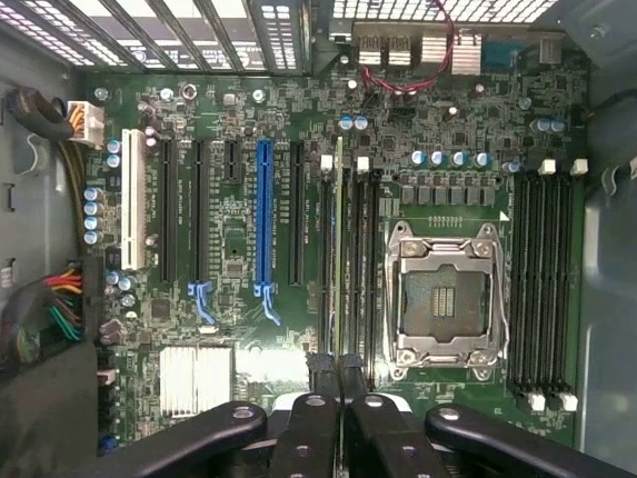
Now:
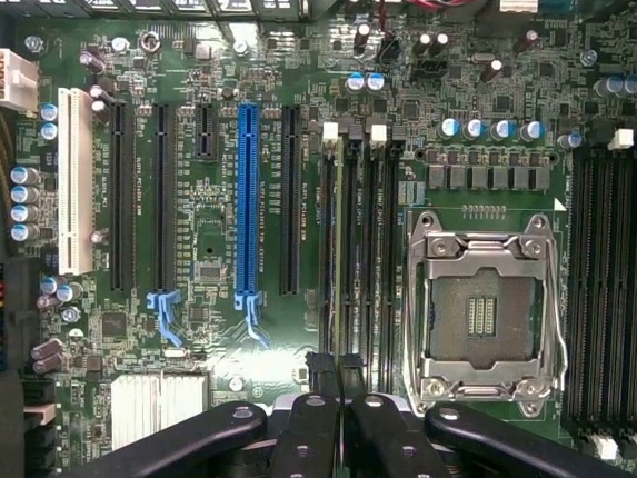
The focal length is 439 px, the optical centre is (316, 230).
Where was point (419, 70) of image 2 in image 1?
[394, 114]
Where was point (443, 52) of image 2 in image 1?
[413, 99]
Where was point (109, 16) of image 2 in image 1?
[158, 72]
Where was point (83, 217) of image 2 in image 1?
[140, 226]
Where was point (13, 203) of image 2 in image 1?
[86, 215]
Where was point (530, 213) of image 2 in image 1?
[481, 223]
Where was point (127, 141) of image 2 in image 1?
[172, 168]
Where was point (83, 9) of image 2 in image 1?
[139, 68]
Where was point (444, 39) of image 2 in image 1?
[413, 91]
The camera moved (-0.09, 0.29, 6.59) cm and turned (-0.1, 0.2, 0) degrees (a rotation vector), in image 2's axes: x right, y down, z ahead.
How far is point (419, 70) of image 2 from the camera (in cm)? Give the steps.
Match in image 1: (394, 114)
Lens distortion: small
Without the rotation = (394, 114) rotated by (0.1, -0.2, 0) degrees = (392, 113)
Shift in y = 113 - 70 = 43 px
Pixels from centre = 113 - 230 = -117 px
Depth = (focal length · move down - pixels from centre · move ahead) / shift = (439 · 0.29 - (-117) · 6.59) / 43 = (127.31 - (-771.03)) / 43 = 898.34 / 43 = 20.9 cm
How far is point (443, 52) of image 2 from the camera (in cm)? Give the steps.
Match in image 1: (413, 99)
Lens distortion: small
Without the rotation = (413, 99) rotated by (0.1, -0.2, 0) degrees = (411, 98)
Shift in y = 98 - 52 = 46 px
Pixels from centre = 98 - 230 = -132 px
Depth = (focal length · move down - pixels from centre · move ahead) / shift = (439 · 0.29 - (-132) · 6.59) / 46 = (127.31 - (-869.88)) / 46 = 997.19 / 46 = 21.7 cm
